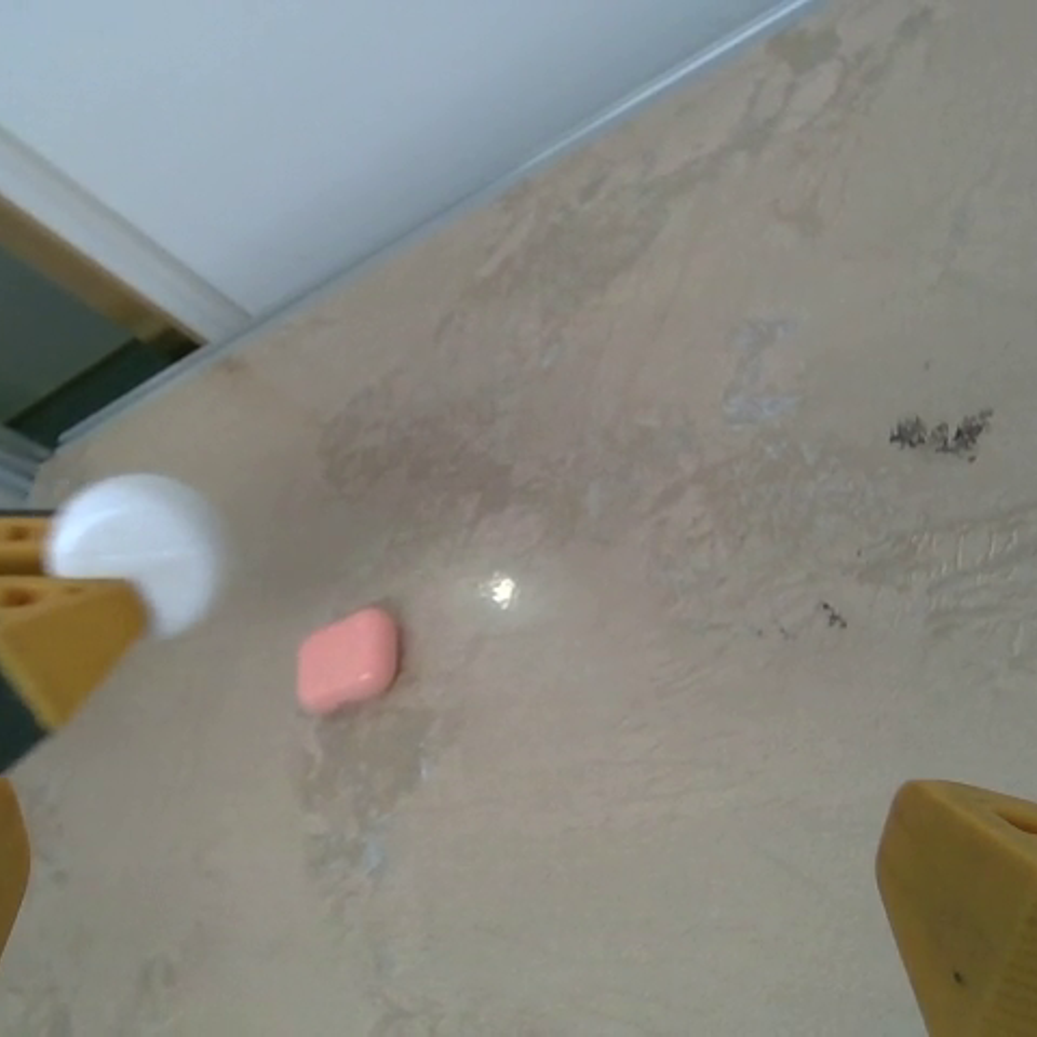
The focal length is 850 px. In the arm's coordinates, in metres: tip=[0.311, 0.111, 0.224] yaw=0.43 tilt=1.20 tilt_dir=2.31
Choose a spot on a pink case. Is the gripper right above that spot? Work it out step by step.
Pink case: at (348, 662)
Going straight down, the gripper lands at: (939, 1001)
Offset right in the image ≈ -0.212 m
Offset up in the image ≈ 0.154 m
Image right, in the arm's axes = (cos(yaw), sin(yaw)) = (cos(0.43), sin(0.43)) = (0.909, 0.417)
Image up, in the arm's axes = (-sin(yaw), cos(yaw)) = (-0.417, 0.909)
Move = offset right * image right + offset up * image up = -0.212 * (0.909, 0.417) + 0.154 * (-0.417, 0.909) = (-0.257, 0.052) m
New position = tip + move = (0.311, 0.111) + (-0.257, 0.052) = (0.054, 0.163) m
Distance to move = sqrt((-0.257)^2 + 0.052^2) = 0.262 m
Lined up (within 0.02 m)? 0.262 >= 0.02, so no
